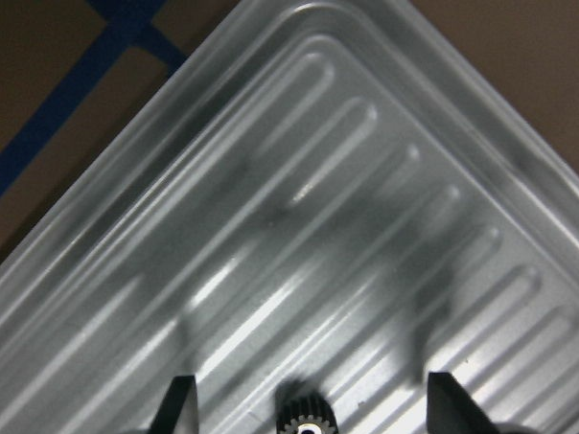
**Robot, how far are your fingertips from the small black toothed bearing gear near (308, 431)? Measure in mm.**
13 millimeters.

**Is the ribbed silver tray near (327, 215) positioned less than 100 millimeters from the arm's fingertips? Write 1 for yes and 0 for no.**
1

